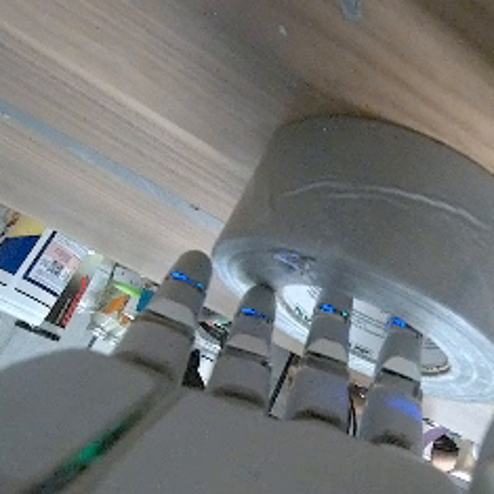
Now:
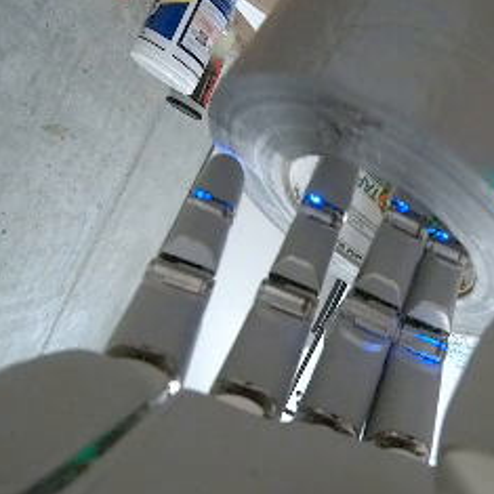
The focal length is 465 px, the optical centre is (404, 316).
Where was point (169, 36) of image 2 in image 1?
[12, 270]
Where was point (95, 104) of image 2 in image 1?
out of view
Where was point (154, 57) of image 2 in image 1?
out of view
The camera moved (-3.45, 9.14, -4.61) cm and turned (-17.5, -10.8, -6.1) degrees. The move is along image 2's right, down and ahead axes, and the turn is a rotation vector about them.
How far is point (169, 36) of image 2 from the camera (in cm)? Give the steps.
Same point in image 1: (12, 270)
Lens distortion: small, but non-square pixels can throw off triangulation
Estimated depth ≈ 76.5 cm
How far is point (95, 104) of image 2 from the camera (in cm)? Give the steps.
Same point in image 1: out of view, so can't triangulate
Estimated depth ≈ 106.4 cm
